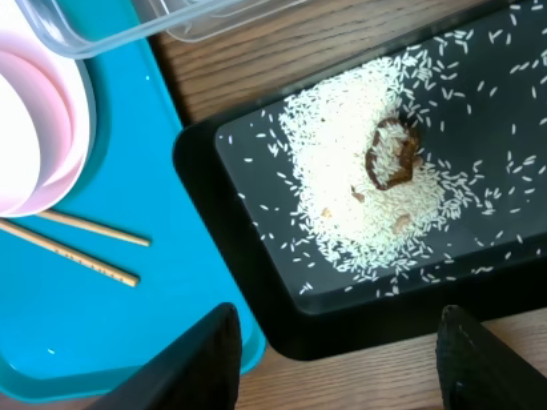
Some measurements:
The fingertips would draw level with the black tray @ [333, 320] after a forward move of 18.4 centimeters.
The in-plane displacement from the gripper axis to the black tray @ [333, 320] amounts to 0.4 centimeters to the left and 17.4 centimeters down.
